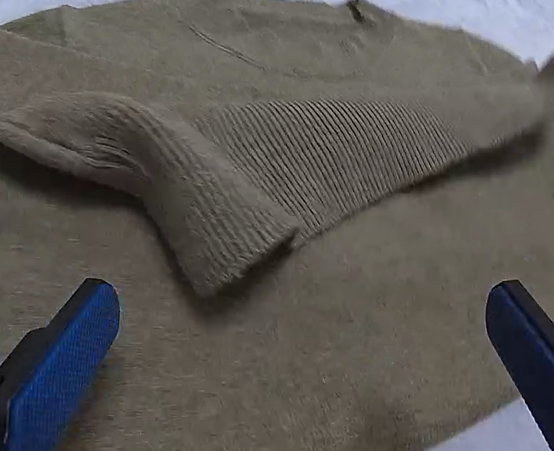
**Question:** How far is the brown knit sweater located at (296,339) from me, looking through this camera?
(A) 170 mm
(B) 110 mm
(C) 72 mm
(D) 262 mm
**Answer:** (A) 170 mm

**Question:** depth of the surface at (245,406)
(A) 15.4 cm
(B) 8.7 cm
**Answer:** (A) 15.4 cm

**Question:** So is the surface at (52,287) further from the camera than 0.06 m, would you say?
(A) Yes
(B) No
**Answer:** (A) Yes

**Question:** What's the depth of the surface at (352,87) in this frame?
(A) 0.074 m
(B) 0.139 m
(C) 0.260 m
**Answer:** (C) 0.260 m

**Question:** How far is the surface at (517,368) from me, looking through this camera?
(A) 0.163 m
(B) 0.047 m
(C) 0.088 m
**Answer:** (C) 0.088 m

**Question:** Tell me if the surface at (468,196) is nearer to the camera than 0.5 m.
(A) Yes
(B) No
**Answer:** (A) Yes

